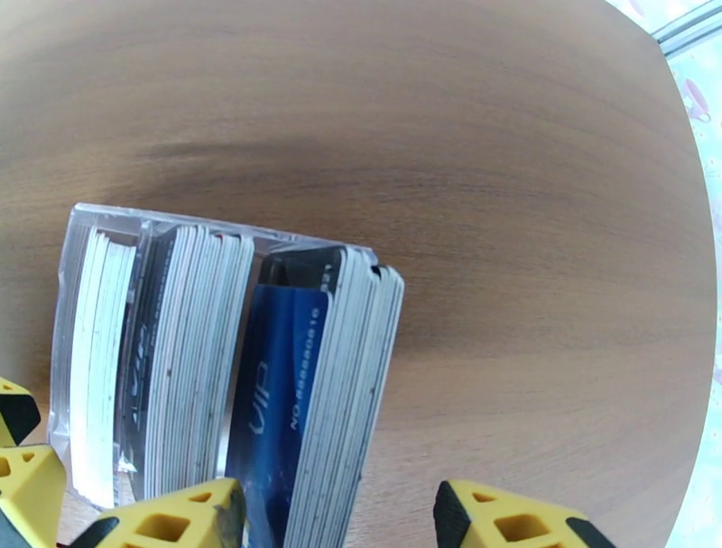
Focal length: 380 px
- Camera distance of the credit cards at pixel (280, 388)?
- 92 millimeters
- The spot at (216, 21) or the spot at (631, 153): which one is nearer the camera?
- the spot at (216, 21)
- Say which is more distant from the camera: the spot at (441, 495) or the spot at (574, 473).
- the spot at (574, 473)
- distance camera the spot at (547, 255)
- 186 millimeters
